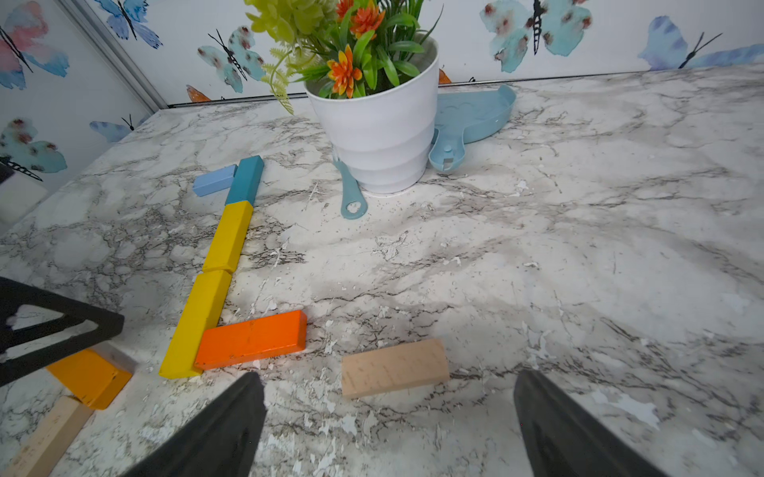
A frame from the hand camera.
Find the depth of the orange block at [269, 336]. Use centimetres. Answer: 21.9 cm.
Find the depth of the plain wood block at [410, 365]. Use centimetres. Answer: 18.7 cm.
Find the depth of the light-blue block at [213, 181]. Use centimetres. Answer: 36.8 cm.
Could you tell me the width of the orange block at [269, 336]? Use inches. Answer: 1.2 in.
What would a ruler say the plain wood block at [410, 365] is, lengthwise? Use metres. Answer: 0.075 m.
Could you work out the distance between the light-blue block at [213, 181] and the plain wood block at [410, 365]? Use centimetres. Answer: 34.8 cm.
